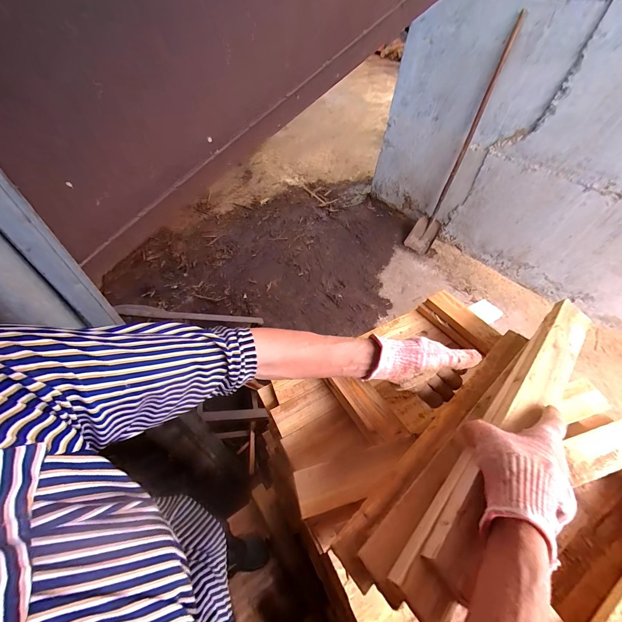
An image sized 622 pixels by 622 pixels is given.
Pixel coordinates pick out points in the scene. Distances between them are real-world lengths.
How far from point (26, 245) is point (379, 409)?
679mm

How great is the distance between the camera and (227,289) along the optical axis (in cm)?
284.6

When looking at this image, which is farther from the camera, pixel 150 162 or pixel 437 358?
pixel 150 162

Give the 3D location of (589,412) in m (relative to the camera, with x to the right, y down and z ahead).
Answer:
(0.436, 0.159, 0.444)

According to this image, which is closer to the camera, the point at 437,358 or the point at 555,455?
the point at 555,455

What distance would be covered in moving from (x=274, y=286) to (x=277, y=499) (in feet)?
6.755

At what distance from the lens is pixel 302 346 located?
1.210ft

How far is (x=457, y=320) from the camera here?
0.580 meters

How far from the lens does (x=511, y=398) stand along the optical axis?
356 millimetres

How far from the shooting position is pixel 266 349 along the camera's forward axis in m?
0.357

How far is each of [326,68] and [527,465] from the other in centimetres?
83.2

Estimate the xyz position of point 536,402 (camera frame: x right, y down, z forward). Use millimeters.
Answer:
(283, 115, 356)

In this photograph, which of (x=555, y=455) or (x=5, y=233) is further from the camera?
(x=5, y=233)

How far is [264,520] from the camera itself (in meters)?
1.095

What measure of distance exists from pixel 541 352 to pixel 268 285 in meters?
2.628

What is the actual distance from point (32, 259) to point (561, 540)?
95.7 cm

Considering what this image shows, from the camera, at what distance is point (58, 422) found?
0.584 ft

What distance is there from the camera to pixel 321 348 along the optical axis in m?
0.375

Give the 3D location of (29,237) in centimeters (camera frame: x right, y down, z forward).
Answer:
(-49.9, -13.0, 50.5)

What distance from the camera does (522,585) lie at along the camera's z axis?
0.199m

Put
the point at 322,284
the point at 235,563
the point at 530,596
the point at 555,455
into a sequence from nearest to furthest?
the point at 530,596 < the point at 555,455 < the point at 235,563 < the point at 322,284

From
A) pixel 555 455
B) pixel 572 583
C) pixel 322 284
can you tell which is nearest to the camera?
pixel 555 455

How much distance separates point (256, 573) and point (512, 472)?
116.4 centimetres
